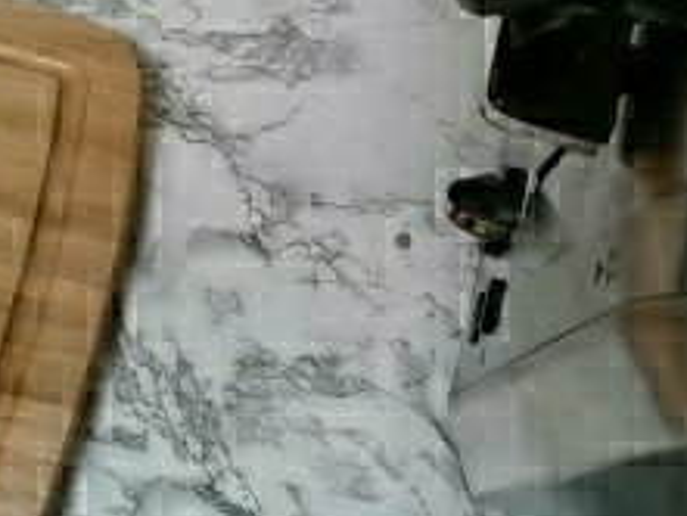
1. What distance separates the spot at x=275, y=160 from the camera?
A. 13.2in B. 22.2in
A
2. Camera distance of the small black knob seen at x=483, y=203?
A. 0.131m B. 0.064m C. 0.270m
C
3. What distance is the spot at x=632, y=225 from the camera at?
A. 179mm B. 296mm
A
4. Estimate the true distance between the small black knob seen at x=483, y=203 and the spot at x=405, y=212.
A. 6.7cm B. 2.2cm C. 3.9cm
A
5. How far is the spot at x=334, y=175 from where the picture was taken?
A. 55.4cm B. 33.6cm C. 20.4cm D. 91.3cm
B
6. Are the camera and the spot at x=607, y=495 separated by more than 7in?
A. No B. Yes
B
